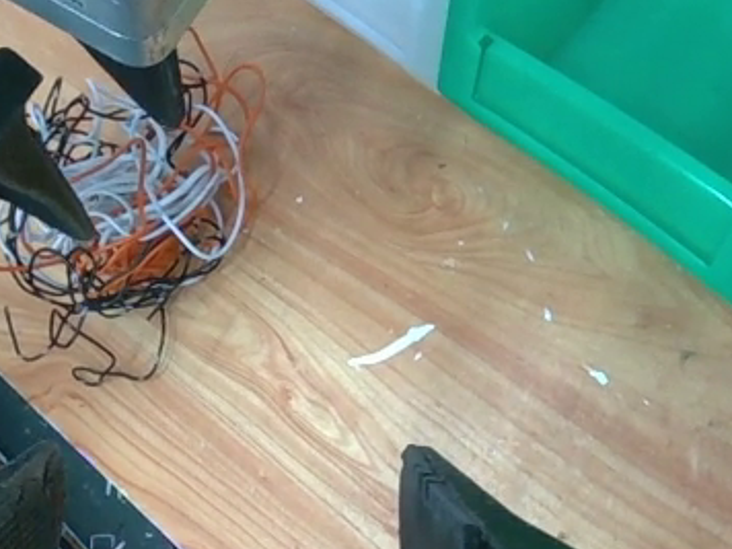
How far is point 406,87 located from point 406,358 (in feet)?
0.34

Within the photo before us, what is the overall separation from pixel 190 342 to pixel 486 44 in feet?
0.54

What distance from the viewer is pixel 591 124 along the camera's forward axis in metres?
0.26

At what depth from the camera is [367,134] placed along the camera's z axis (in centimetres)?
34.3

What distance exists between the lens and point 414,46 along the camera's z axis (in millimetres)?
300

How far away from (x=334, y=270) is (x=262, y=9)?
0.13m

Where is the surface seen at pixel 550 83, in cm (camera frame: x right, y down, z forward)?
(5.1, -5.4, 26.4)

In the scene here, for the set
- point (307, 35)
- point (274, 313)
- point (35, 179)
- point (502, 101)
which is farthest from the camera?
point (307, 35)

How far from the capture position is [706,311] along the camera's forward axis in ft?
0.90

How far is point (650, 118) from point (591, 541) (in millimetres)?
134

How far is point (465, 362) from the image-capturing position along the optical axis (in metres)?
0.30

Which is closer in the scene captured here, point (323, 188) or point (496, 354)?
point (496, 354)

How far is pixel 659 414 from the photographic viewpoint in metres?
0.27

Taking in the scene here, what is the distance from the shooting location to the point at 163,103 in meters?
0.29

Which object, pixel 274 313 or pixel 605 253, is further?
pixel 274 313

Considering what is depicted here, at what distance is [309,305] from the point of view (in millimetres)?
334

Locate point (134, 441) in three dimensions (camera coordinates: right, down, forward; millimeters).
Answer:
(-96, 69, 353)

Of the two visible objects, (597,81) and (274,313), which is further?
(274,313)

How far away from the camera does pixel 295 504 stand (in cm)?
31.3

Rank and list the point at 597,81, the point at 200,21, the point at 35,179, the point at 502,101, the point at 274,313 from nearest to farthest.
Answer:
the point at 35,179
the point at 502,101
the point at 597,81
the point at 274,313
the point at 200,21

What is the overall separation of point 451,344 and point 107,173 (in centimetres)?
14.6

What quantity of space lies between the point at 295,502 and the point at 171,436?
0.209ft

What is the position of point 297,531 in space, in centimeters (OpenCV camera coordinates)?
(-2.5, 9.2, 31.0)
